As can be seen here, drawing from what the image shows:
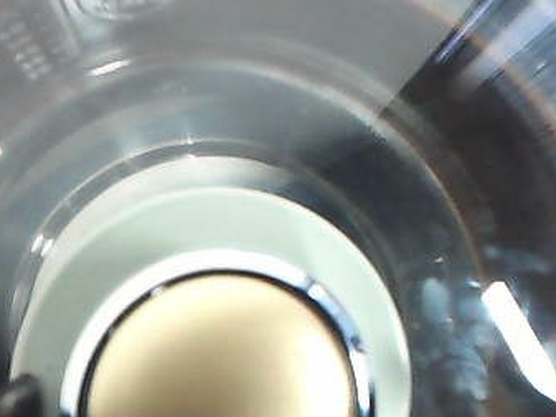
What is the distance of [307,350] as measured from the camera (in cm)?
11.0

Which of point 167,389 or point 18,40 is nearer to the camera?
point 167,389

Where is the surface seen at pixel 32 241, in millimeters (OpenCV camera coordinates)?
(-79, 11, 240)

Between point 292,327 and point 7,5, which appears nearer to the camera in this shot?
point 292,327

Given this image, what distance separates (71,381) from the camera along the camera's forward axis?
107 millimetres

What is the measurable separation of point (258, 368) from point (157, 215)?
0.110 feet

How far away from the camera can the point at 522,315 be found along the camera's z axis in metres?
0.191

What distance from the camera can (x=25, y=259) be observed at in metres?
0.239

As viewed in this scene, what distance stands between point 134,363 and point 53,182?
143 millimetres

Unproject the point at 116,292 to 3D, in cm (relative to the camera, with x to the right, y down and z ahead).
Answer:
(-2.4, 1.2, 11.0)

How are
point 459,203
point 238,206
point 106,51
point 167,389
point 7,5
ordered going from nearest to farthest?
point 167,389 → point 238,206 → point 7,5 → point 106,51 → point 459,203

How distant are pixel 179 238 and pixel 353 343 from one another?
0.033 meters

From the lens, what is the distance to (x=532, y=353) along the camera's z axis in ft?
0.606

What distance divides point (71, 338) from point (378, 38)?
121 millimetres

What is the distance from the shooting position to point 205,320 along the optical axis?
0.109 meters

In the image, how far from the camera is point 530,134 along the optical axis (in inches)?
7.56

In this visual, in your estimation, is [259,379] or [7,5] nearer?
[259,379]

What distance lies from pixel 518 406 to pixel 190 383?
4.8 cm

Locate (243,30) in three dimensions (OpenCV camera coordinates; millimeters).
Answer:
(-10, -50, 208)

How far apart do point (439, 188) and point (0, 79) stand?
138 mm

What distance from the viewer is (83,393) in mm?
107

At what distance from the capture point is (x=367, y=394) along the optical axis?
0.113m

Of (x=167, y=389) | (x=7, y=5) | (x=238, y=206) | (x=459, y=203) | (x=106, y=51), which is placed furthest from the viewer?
(x=459, y=203)
